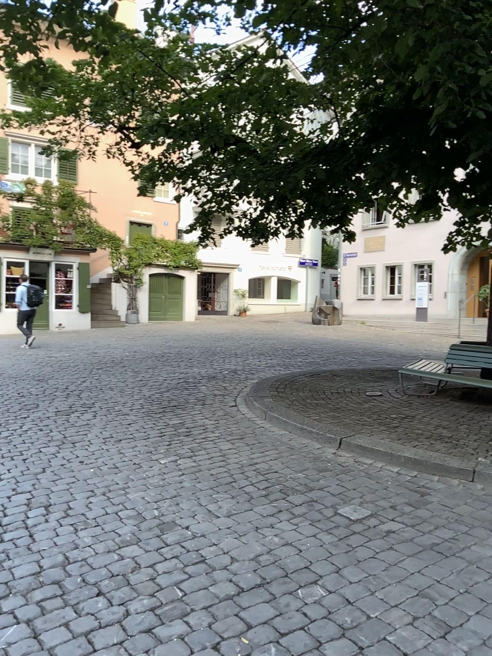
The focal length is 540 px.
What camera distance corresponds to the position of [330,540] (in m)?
3.12

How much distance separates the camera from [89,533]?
10.5ft

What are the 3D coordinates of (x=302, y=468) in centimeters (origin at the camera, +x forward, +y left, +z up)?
(434, -44, -114)

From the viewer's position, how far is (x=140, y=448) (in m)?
4.81

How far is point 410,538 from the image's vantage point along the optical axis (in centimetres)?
317

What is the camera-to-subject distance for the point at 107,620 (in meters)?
2.38

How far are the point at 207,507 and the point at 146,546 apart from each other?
62 cm

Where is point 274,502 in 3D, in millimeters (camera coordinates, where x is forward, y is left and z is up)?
(3676, -183, -1190)

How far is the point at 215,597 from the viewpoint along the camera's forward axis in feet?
8.36

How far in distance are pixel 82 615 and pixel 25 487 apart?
68.3 inches

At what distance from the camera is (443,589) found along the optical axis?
8.65 feet

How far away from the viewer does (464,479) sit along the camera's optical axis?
13.5 ft

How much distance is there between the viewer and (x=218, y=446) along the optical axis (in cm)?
492

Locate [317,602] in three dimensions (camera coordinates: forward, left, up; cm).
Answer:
(252, -33, -128)
